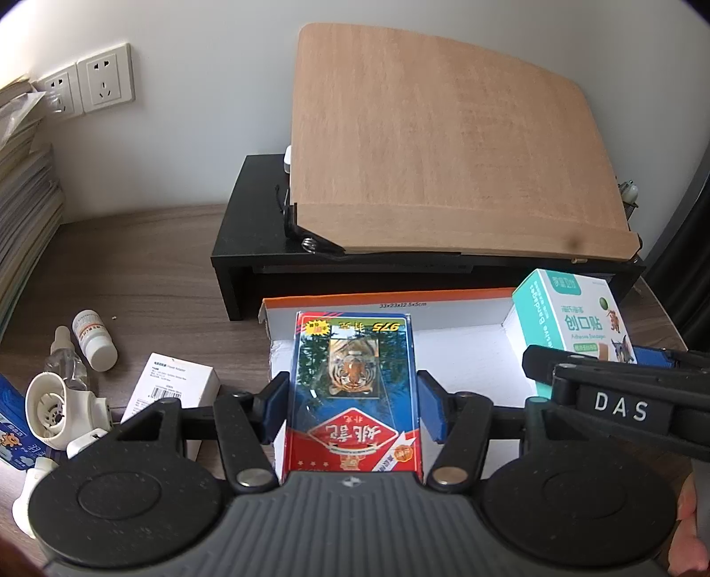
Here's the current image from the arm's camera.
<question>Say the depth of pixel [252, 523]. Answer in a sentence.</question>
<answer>In this image, the depth of pixel [252, 523] is roughly 4.6 cm.</answer>
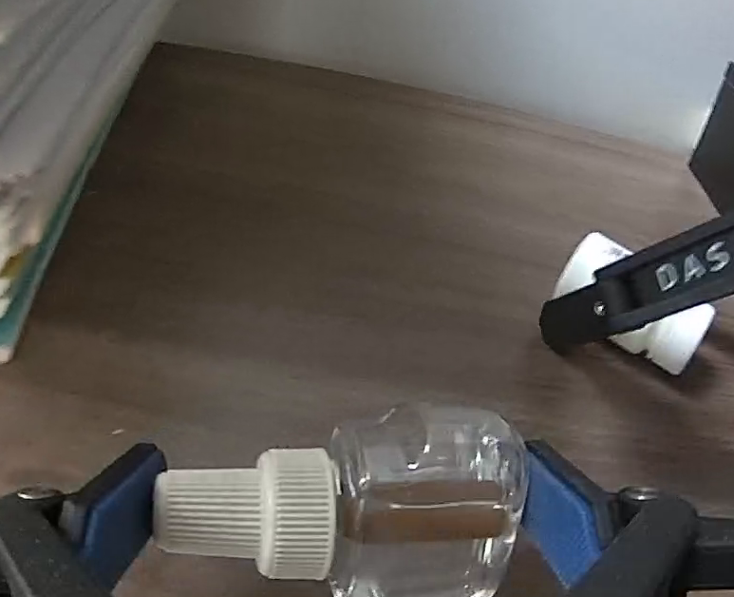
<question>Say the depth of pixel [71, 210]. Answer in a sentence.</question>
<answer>In this image, the depth of pixel [71, 210] is roughly 24.2 cm.</answer>
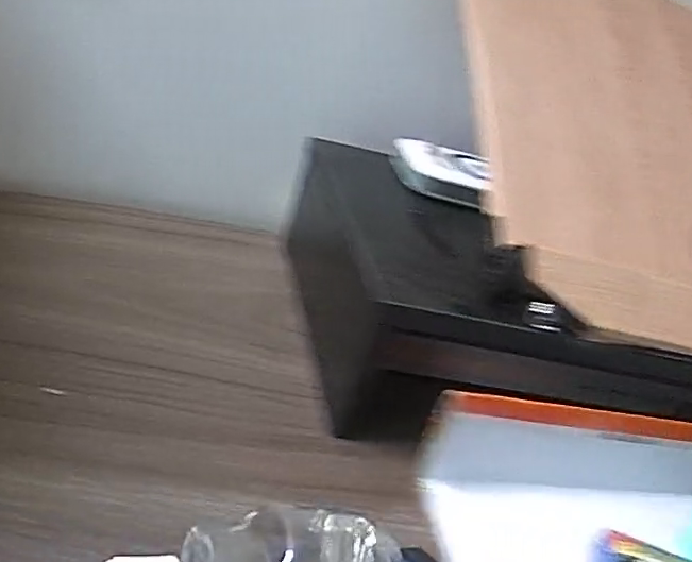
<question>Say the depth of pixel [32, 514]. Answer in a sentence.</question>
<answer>In this image, the depth of pixel [32, 514] is roughly 26.0 cm.</answer>
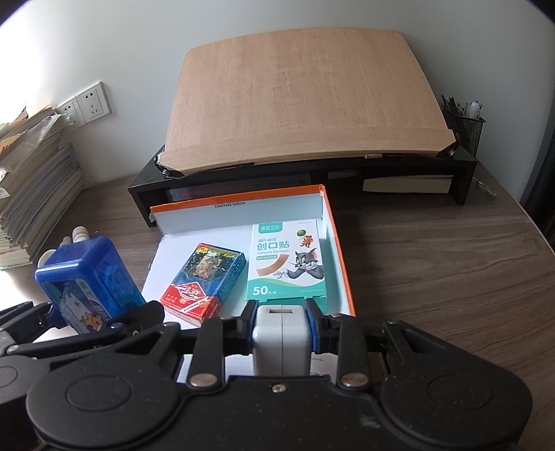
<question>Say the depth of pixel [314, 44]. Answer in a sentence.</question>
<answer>In this image, the depth of pixel [314, 44] is roughly 31.1 cm.</answer>
